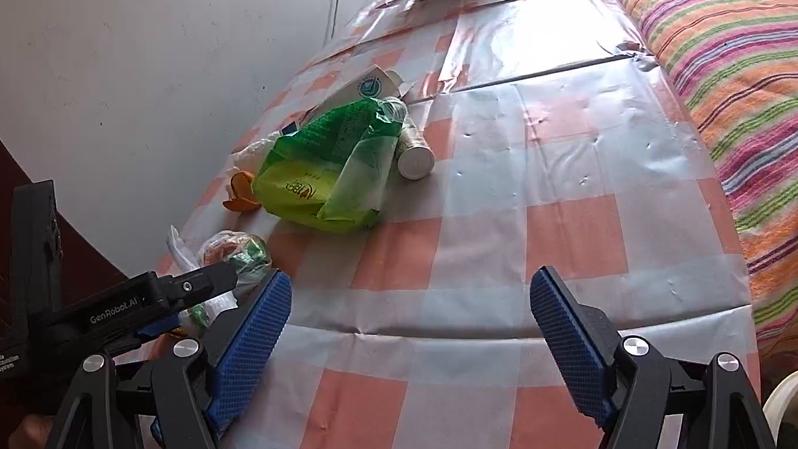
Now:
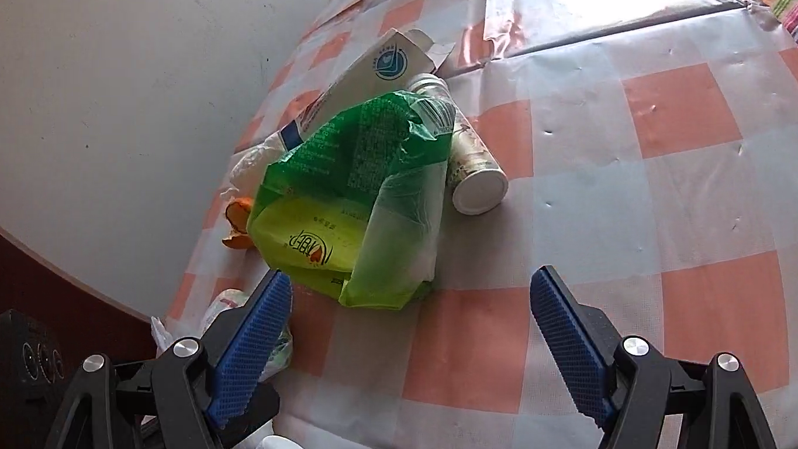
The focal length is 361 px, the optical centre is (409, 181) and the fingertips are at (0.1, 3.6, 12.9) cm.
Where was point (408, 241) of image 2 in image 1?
[366, 180]
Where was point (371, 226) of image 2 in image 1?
[345, 168]
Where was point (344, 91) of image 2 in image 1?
[335, 102]
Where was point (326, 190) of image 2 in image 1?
[316, 156]
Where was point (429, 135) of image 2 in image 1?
[387, 120]
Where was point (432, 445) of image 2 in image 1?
[367, 317]
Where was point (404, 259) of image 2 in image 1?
[362, 192]
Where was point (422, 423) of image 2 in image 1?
[362, 303]
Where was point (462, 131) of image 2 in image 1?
[409, 127]
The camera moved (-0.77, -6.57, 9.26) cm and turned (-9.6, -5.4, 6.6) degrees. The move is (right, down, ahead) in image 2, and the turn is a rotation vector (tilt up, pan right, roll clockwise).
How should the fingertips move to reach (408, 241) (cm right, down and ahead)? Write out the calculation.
Same point in image 1: (366, 180)
Lens distortion: small
Corrected for the turn = (366, 180) rotated by (9.6, 5.4, -6.6) degrees = (397, 122)
Disparity in y = 122 - 241 = -119 px
Pixels from centre = 122 - 181 = -59 px
Depth = (focal length × move down - pixels from centre × move ahead) / disparity = (361 × (-6.57) - (-59) × 9.26) / (-119) = (-2371.77 - (-546.34)) / (-119) = -1825.43 / (-119) = 15.3 cm
Right of the camera = (x - centre x) × depth / focal length = (408 - 409) × 15.3 / 361 = 0.0 cm
Down from the camera = (y - centre y) × depth / focal length = (241 - 181) × 15.3 / 361 = 2.5 cm
From the fingertips = (right, down, depth) - fingertips = (0.0, 2.5, 15.3) - (0.1, 3.6, 12.9) = (-0.1, -1.1, 2.4) cm
Would closing now pinch that exact spot? no
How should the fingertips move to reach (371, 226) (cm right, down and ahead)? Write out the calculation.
Same point in image 1: (345, 168)
Lens distortion: small
Corrected for the turn = (345, 168) rotated by (9.6, 5.4, -6.6) degrees = (374, 113)
Disparity in y = 113 - 226 = -113 px
Pixels from centre = 113 - 181 = -68 px
Depth = (focal length × move down - pixels from centre × move ahead) / disparity = (361 × (-6.57) - (-68) × 9.26) / (-113) = (-2371.77 - (-629.68)) / (-113) = -1742.09 / (-113) = 15.4 cm
Right of the camera = (x - centre x) × depth / focal length = (371 - 409) × 15.4 / 361 = -1.6 cm
Down from the camera = (y - centre y) × depth / focal length = (226 - 181) × 15.4 / 361 = 1.9 cm
From the fingertips = (right, down, depth) - fingertips = (-1.6, 1.9, 15.4) - (0.1, 3.6, 12.9) = (-1.7, -1.7, 2.5) cm
Would closing now pinch that exact spot? no
